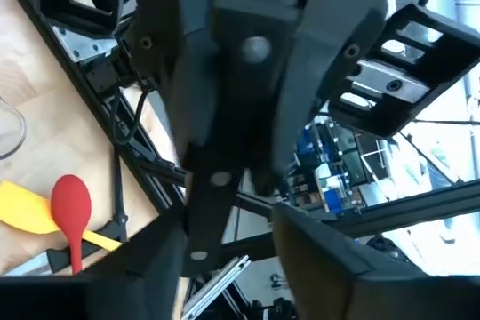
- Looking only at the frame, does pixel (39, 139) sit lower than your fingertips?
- No.
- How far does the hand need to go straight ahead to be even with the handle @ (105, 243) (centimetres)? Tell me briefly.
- 17.9 centimeters along the approach axis.
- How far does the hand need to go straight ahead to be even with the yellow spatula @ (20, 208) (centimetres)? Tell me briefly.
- 14.1 centimeters along the approach axis.
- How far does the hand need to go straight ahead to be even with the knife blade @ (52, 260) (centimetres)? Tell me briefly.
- 13.1 centimeters along the approach axis.
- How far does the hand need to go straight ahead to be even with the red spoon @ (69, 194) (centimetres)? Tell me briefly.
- 17.2 centimeters along the approach axis.
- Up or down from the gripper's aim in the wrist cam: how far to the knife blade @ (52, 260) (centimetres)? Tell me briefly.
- Should be 12.8 centimeters down.
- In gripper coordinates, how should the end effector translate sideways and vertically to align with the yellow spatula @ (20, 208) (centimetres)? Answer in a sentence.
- Aligning the claw with the yellow spatula @ (20, 208) in the end effector's frame takes 17.9 centimeters to the left and 7.6 centimeters down.
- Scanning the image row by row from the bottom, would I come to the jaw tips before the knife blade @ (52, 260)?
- No.
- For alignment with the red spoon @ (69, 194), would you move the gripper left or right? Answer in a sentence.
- I'd say left.
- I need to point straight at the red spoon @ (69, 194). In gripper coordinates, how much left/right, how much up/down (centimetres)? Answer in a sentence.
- The sideways and vertical offset from the gripper's axis to the red spoon @ (69, 194) is 14.6 centimeters to the left and 7.7 centimeters down.
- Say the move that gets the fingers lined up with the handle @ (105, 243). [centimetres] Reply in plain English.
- 11.8 centimeters to the left and 14.2 centimeters down to line up with the handle @ (105, 243).
